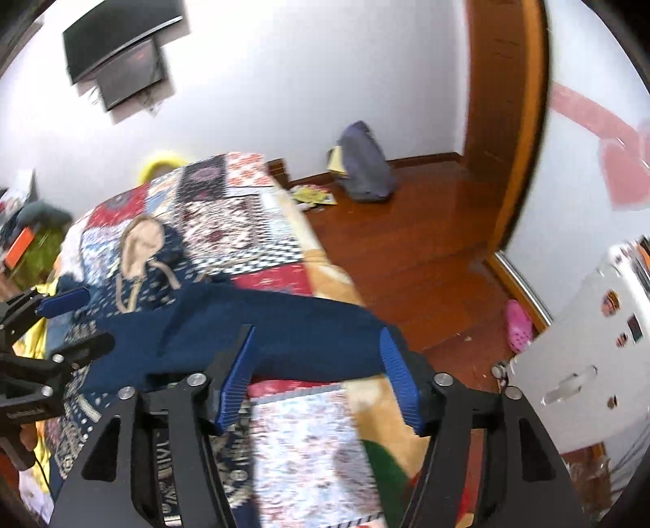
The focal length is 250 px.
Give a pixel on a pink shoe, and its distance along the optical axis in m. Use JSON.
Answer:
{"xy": [518, 329], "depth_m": 0.692}

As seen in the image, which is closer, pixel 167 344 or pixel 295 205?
pixel 167 344

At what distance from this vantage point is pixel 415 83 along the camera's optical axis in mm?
1200

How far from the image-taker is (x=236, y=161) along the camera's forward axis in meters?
0.721

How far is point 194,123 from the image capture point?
1.097m

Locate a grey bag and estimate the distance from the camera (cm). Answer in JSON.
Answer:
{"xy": [365, 171], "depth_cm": 130.7}

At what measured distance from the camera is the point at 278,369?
0.851ft

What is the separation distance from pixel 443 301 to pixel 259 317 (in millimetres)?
843

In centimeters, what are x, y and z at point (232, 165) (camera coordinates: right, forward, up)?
(-26.1, 69.7, 32.0)

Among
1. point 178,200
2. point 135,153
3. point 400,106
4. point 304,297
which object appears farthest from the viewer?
point 400,106

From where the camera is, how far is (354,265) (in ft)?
3.628

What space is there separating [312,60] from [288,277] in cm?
131.2

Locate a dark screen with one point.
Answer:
(116, 32)

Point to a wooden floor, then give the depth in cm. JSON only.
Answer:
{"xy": [427, 252], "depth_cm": 108.7}

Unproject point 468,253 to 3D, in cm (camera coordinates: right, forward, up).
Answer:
(72.7, 104.0, 7.5)

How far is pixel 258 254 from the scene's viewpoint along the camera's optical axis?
455 mm

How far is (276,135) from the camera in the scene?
4.274 ft

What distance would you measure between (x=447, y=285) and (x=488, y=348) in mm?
327

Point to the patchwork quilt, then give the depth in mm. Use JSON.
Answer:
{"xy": [243, 219], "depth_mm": 559}

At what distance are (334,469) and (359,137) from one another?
1.438 meters

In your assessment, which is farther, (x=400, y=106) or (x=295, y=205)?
(x=400, y=106)

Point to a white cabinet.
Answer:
(588, 365)

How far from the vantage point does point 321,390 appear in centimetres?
25.2
